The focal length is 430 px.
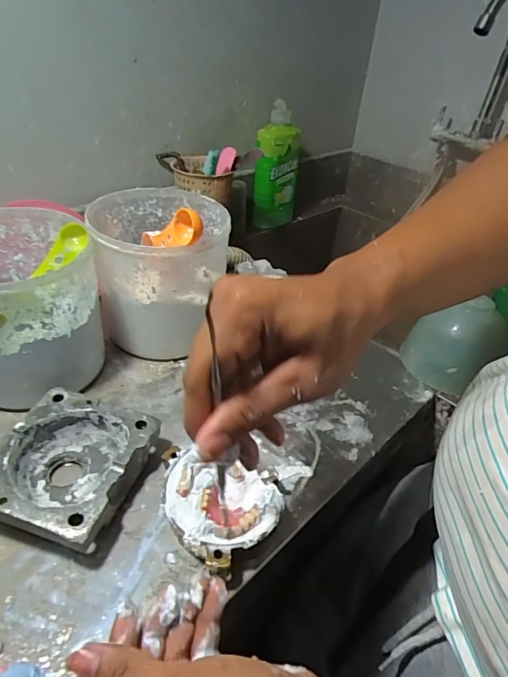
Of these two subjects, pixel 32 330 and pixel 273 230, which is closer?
pixel 32 330

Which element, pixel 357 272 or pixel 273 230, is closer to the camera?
pixel 357 272

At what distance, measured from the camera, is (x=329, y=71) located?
1.11 meters

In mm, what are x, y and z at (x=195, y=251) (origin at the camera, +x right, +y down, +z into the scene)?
(-60, -89, 446)

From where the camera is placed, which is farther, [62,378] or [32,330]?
[62,378]

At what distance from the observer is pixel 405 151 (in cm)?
94.6

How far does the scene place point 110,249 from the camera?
0.44 metres

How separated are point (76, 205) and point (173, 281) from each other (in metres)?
0.26

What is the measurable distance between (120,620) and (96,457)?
0.17 metres

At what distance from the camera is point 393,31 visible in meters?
0.89

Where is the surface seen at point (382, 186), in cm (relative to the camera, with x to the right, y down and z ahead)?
(29.2, -34.5, 98.6)

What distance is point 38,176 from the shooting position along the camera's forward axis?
1.882ft

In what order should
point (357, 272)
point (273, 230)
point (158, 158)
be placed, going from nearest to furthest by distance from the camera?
1. point (357, 272)
2. point (158, 158)
3. point (273, 230)

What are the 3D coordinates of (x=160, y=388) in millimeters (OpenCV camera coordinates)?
(-107, 57, 495)

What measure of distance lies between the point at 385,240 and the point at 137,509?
0.30m

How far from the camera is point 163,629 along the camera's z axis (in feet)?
0.89

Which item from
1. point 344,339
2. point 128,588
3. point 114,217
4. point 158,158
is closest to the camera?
point 344,339

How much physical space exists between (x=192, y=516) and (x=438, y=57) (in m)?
1.00

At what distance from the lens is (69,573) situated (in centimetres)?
32.9

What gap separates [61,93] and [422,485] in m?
0.62

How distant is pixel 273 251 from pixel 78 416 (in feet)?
1.83

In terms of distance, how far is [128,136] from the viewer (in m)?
0.64

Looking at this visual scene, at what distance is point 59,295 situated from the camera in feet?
1.29
